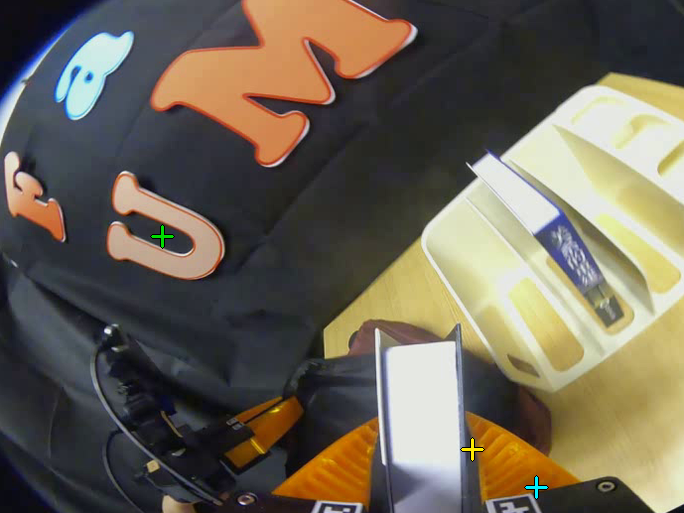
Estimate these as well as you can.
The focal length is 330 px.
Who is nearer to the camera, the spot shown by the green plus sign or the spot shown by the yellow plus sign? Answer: spot shown by the yellow plus sign
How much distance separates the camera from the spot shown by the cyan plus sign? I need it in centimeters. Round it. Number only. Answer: 6
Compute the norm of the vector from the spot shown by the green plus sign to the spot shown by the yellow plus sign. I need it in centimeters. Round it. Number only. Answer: 67
